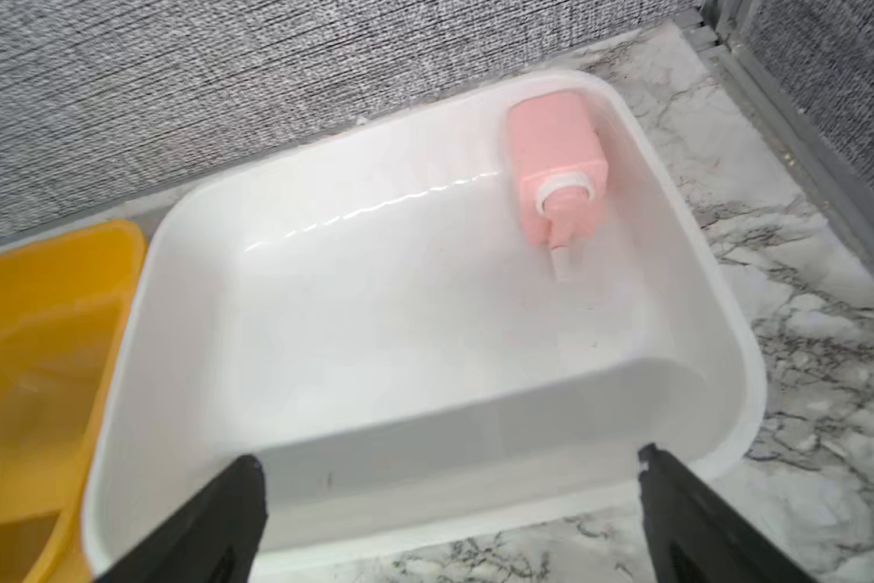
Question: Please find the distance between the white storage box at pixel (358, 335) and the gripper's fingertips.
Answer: Around 22.3cm.

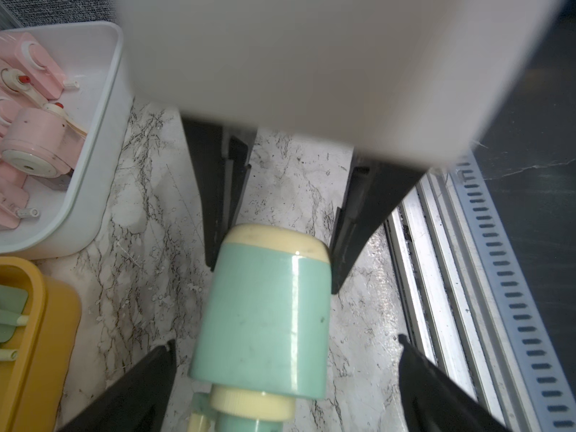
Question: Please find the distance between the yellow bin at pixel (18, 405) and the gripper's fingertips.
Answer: Around 25.3cm.

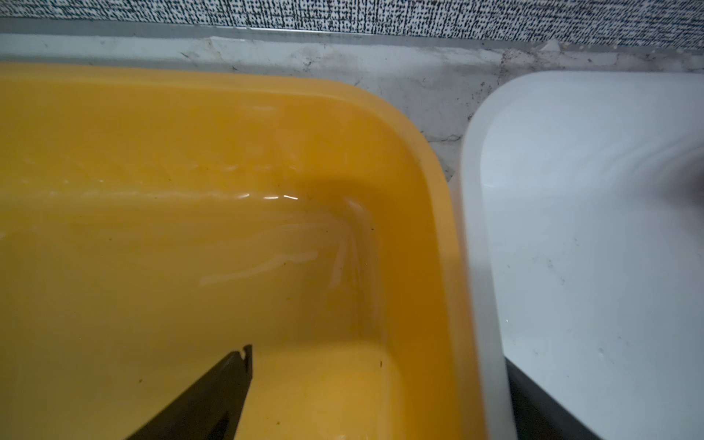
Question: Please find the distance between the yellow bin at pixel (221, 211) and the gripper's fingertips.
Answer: Around 11.3cm.

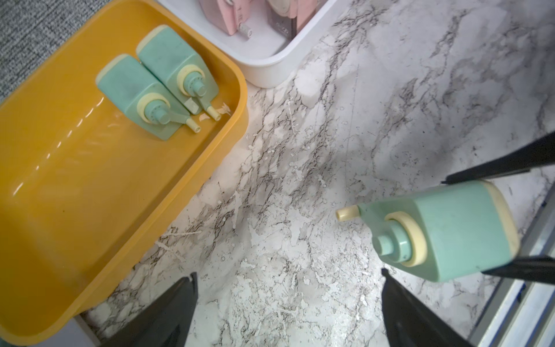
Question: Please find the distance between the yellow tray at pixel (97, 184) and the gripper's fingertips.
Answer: Around 32.3cm.

